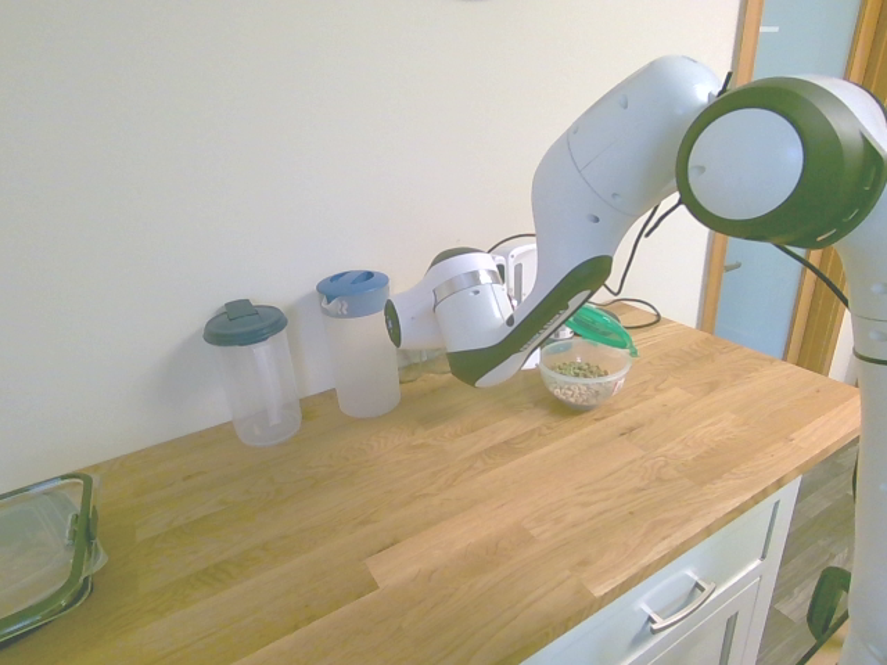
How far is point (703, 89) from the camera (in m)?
0.420
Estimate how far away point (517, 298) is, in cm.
84.1
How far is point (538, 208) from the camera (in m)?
0.535
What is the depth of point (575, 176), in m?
0.487
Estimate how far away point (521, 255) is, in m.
0.824
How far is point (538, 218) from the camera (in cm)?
53.8
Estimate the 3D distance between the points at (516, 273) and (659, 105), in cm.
42.1
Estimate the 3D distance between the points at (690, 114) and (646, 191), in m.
0.070
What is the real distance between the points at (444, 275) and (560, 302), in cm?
17.9
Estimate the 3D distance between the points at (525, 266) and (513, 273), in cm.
2.4
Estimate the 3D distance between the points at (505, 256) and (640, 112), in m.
0.388
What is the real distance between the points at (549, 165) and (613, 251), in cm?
10.6
